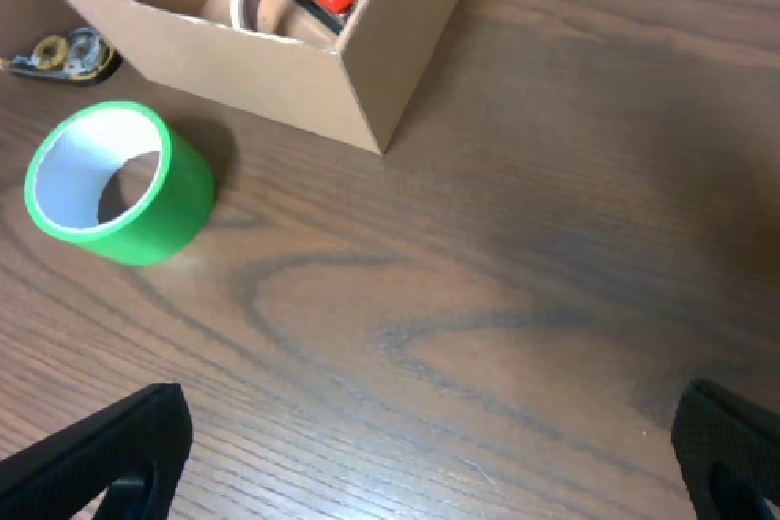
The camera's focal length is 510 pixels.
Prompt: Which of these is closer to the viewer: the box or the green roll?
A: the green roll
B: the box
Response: B

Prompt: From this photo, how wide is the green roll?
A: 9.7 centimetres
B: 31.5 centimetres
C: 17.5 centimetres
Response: A

